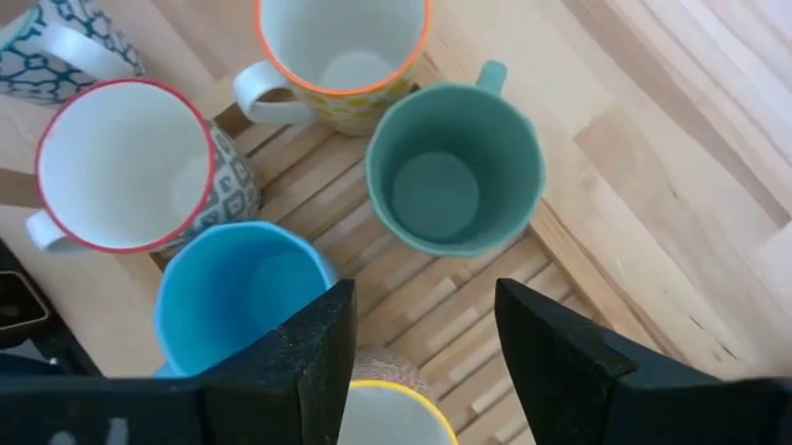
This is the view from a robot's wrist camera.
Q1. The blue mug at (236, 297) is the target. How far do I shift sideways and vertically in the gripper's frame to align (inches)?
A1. Go 5 inches to the left and 3 inches down.

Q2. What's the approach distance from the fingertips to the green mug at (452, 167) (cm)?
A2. I'd say 19 centimetres.

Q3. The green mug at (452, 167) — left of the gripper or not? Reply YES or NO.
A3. NO

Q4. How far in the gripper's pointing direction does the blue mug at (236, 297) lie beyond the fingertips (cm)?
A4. About 14 centimetres along the axis.

